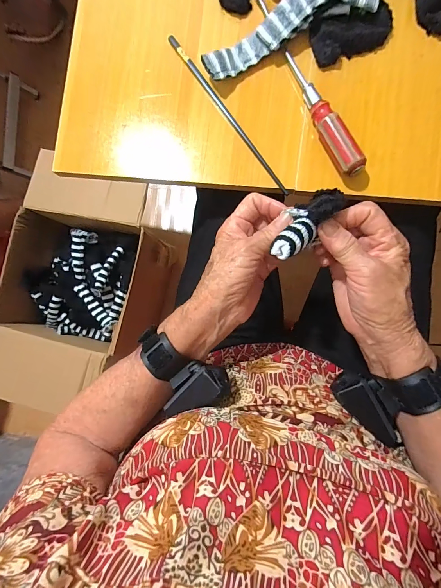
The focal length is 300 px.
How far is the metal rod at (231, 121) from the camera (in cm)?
34.0
